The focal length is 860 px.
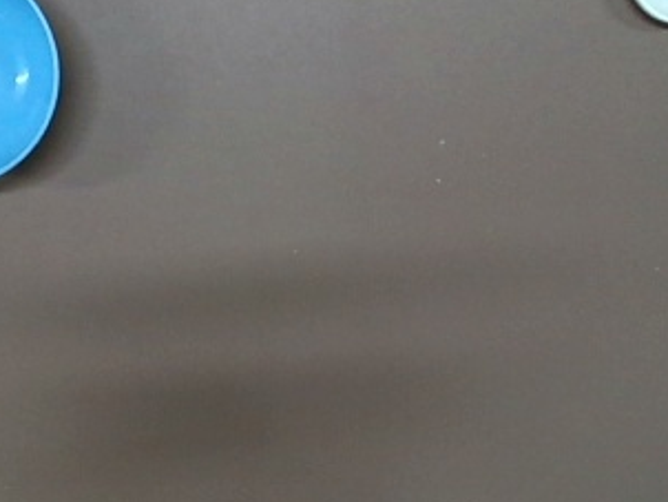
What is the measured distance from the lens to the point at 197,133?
540 mm

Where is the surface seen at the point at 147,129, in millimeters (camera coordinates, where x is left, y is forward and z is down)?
(120, 536, -78)

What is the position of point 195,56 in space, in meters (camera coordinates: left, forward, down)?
(0.088, 0.531, -0.123)

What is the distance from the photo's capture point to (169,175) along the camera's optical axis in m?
0.542

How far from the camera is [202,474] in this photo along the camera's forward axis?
1.900 feet

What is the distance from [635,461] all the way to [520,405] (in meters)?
0.087

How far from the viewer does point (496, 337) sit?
1.905 feet

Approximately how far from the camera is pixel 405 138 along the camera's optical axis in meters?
0.553

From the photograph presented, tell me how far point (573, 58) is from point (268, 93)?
0.194m

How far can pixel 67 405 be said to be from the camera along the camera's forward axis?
0.563 m

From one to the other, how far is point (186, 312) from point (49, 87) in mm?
169

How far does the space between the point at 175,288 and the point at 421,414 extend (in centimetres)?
18.3

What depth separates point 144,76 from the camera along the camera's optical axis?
20.87 inches

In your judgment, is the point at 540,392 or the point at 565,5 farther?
the point at 540,392

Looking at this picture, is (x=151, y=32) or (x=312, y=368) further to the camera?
(x=312, y=368)

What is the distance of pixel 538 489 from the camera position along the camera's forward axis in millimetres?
602

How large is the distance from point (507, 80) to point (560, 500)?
284 millimetres

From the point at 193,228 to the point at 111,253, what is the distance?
0.183 feet

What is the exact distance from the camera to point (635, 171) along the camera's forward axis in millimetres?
570

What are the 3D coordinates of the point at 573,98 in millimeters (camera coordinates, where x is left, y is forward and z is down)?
(-151, 558, -98)

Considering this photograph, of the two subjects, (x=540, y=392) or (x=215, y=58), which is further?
(x=540, y=392)
